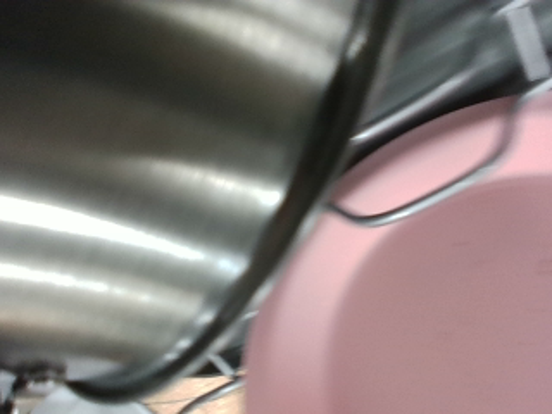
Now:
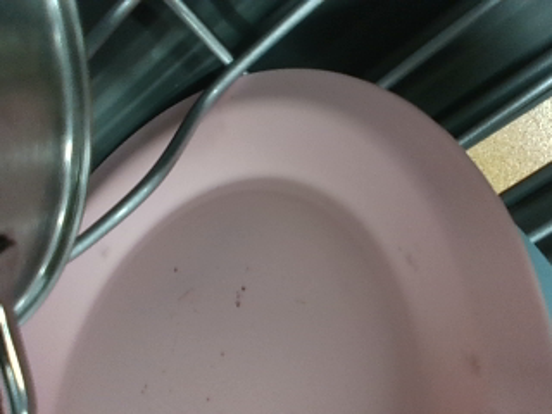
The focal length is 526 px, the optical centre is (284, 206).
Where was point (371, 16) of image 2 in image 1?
out of view
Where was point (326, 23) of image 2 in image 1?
out of view
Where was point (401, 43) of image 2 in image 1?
out of view
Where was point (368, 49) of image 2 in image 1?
out of view
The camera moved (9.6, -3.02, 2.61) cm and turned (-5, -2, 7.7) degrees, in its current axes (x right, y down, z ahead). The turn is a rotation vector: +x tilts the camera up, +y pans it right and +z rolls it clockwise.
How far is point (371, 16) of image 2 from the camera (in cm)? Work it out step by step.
In image 1: out of view, so can't triangulate
Depth ≈ 15.0 cm
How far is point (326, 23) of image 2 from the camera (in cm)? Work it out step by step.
In image 1: out of view, so can't triangulate
Depth ≈ 15.1 cm
